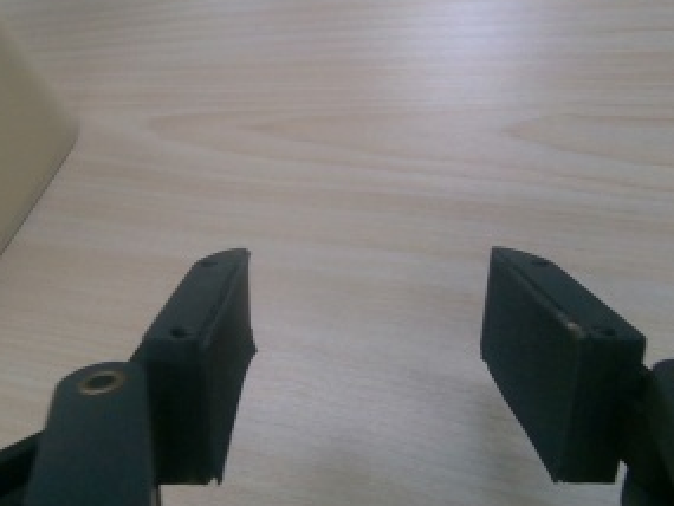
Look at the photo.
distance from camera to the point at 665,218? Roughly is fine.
It's roughly 14 centimetres from the lens.

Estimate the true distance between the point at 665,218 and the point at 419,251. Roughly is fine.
It comes to 7 centimetres.

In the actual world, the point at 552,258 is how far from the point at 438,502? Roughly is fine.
The distance is about 7 centimetres.

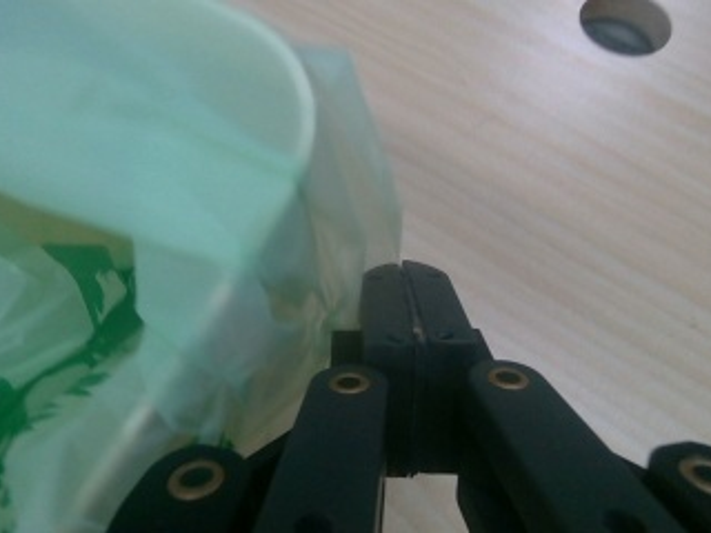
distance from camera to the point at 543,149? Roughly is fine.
It's roughly 24 centimetres from the lens.

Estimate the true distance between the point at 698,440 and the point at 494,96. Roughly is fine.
It comes to 18 centimetres.

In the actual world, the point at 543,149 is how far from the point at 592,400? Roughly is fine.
The distance is about 12 centimetres.

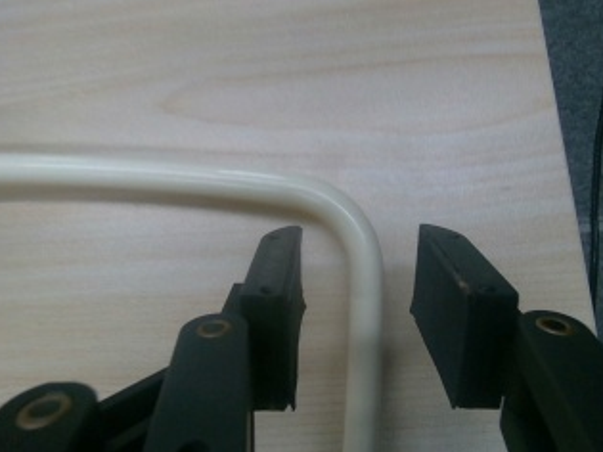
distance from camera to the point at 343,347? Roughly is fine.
It's roughly 12 centimetres from the lens.

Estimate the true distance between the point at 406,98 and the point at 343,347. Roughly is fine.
It comes to 8 centimetres.

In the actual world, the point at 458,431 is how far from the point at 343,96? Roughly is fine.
The distance is about 11 centimetres.

